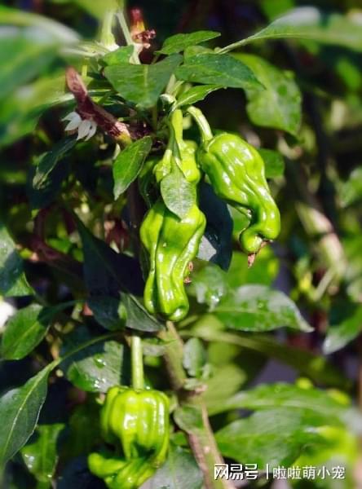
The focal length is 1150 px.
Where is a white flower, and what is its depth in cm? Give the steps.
Position in the image: (81, 125)
Edges: (65, 116), (94, 134)
Apparent size = √((94 - 65)² + (134 - 116)²) = 34 px
True size ≈ 1.9 cm
Distance = focal length × true size / apparent size = 1150 × 1.9 / 34 = 64.3 cm
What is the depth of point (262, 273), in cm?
90.3
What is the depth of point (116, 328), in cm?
71.4
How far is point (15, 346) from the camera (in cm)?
71.4
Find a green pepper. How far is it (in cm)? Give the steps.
Position in the image: (239, 182)
Edges: (193, 107), (270, 240)
Apparent size = √((270 - 193)² + (240 - 107)²) = 154 px
True size ≈ 8.3 cm
Distance = focal length × true size / apparent size = 1150 × 8.3 / 154 = 62.0 cm
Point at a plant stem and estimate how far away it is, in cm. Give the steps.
Position in the image: (192, 398)
Edges: (168, 321), (218, 487)
Apparent size = √((218 - 168)² + (487 - 321)²) = 173 px
True size ≈ 11.3 cm
Distance = focal length × true size / apparent size = 1150 × 11.3 / 173 = 75.1 cm
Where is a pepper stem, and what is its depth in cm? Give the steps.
Position in the image: (137, 363)
Edges: (134, 334), (139, 389)
Apparent size = √((139 - 134)² + (389 - 334)²) = 55 px
True size ≈ 3.4 cm
Distance = focal length × true size / apparent size = 1150 × 3.4 / 55 = 71.1 cm
